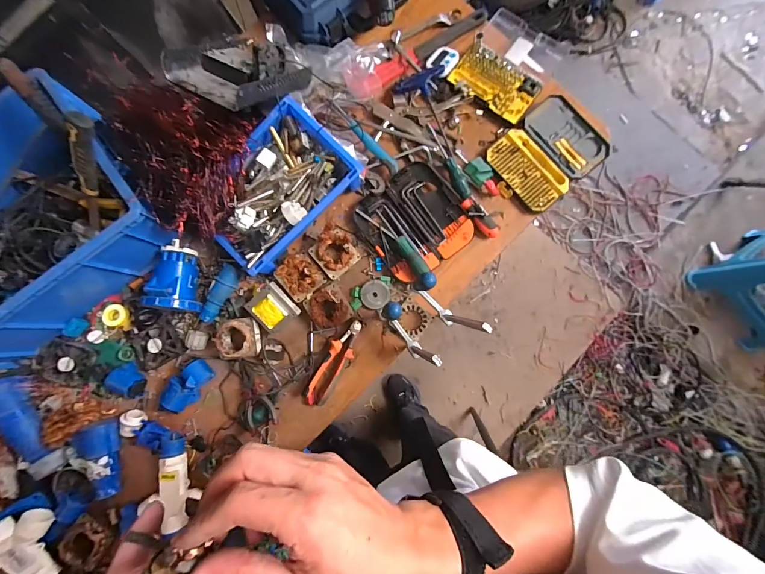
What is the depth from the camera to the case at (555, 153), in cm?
75.2
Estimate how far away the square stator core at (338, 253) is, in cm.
72.3
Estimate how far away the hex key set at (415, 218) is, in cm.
74.6
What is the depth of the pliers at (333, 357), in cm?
71.3
